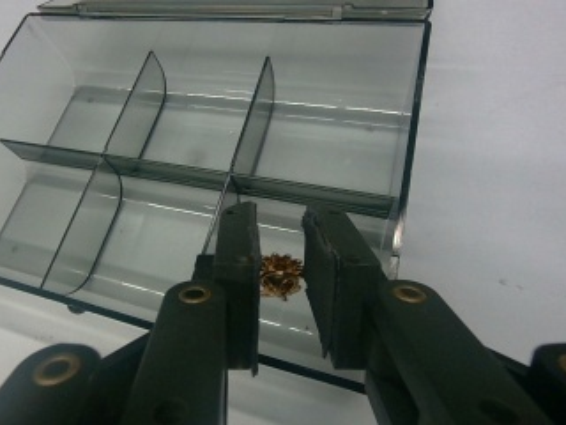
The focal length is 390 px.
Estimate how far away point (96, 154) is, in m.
0.166
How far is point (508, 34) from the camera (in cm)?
17.5
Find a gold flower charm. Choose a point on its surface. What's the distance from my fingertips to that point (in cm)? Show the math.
Where the fingertips would meet: pixel (277, 234), depth ≈ 11.2 cm
Gold flower charm: pixel (280, 266), depth ≈ 10.3 cm
Forward = object depth − fingertip depth = 10.3 − 11.2 = -0.9 cm
Right of the fingertips ≈ 0.0 cm
Down from the fingertips ≈ 0.8 cm
Distance = √(forward² + right² + down²) = √((-0.9)² + 0.0² + 0.8²) = 1.2 cm
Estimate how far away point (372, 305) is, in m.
0.073
